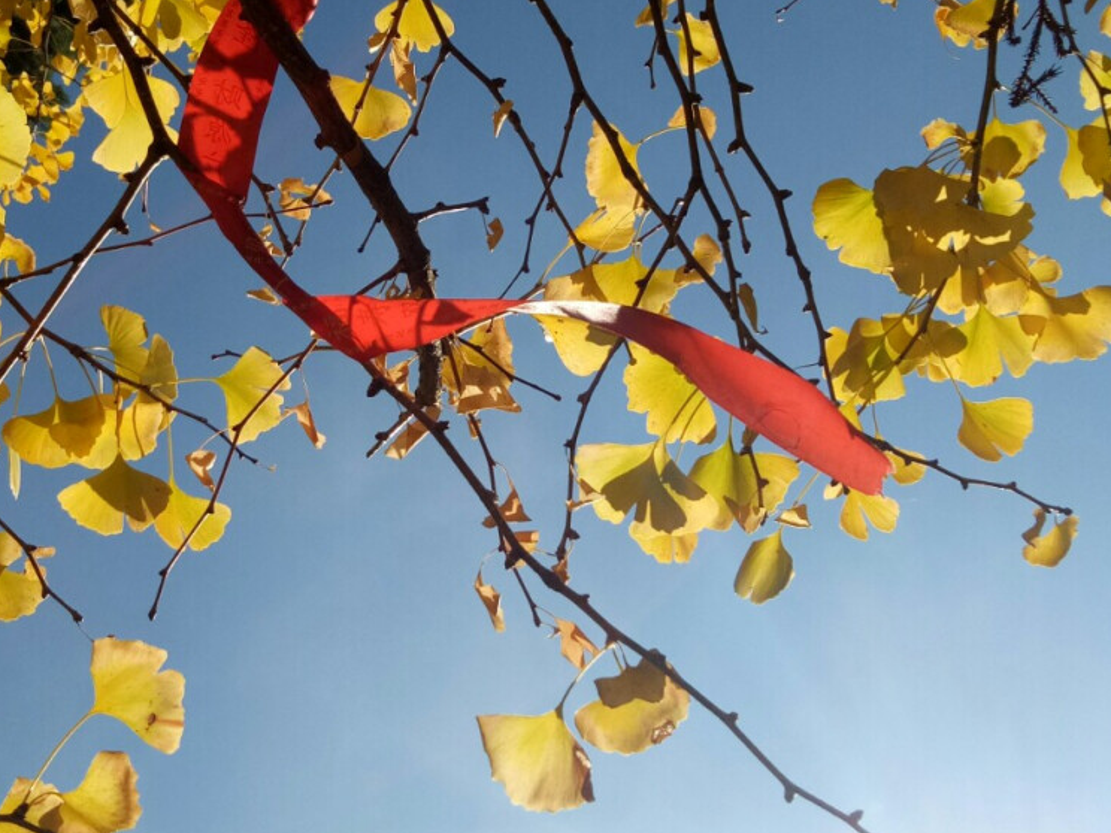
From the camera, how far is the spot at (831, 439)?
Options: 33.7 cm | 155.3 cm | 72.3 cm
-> 72.3 cm
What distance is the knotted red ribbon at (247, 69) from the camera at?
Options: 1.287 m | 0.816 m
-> 0.816 m
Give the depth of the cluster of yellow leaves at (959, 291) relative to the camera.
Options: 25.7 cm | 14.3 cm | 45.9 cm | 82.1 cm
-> 82.1 cm
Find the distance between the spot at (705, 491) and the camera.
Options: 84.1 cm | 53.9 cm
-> 84.1 cm
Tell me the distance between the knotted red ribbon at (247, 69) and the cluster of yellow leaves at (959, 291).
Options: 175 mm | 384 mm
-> 384 mm
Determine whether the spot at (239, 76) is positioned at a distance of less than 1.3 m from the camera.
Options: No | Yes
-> Yes
